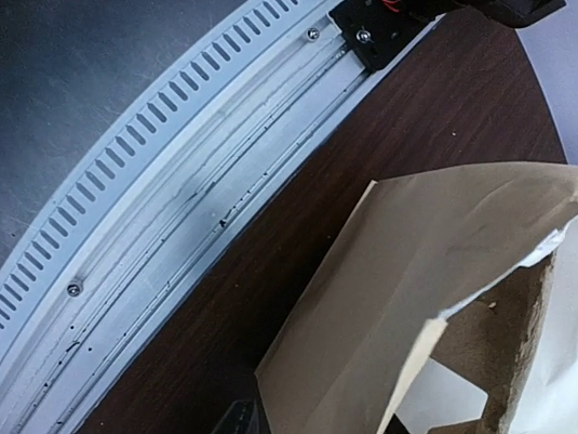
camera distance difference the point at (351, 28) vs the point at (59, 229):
0.054 m
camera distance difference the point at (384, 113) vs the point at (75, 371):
0.070 m
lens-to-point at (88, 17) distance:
0.211 m
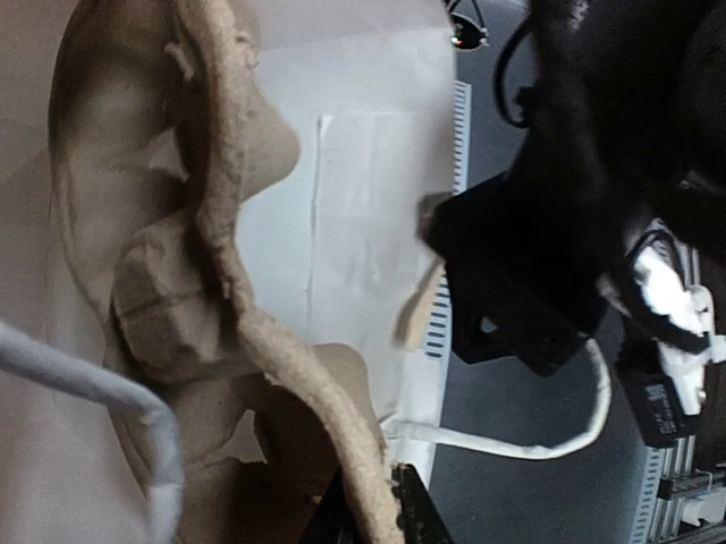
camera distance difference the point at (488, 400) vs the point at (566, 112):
0.307 m
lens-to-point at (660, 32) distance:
0.062 m
